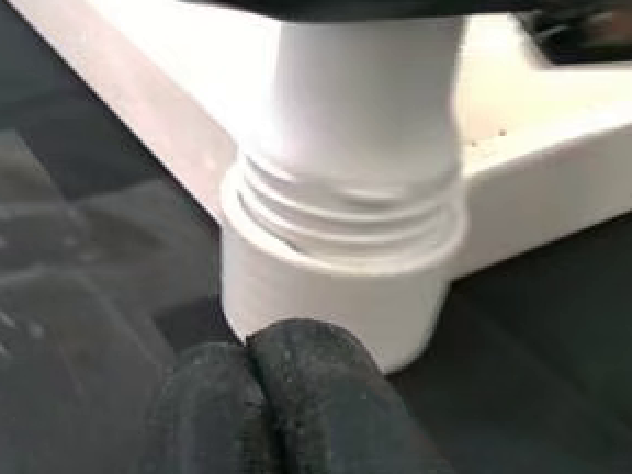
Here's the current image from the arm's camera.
In this image, the depth of the spot at pixel (x=387, y=466) is roughly 6.9 cm.
In this image, the depth of the spot at pixel (x=75, y=84) is roughly 33.3 cm.
In this image, the depth of the spot at pixel (x=58, y=108) is roughly 31.8 cm.
In this image, the depth of the spot at pixel (x=345, y=249) is roughly 18.9 cm.
In this image, the depth of the spot at pixel (x=556, y=240) is roughly 28.2 cm.
In this image, the depth of the spot at pixel (x=145, y=192) is roughly 28.5 cm.
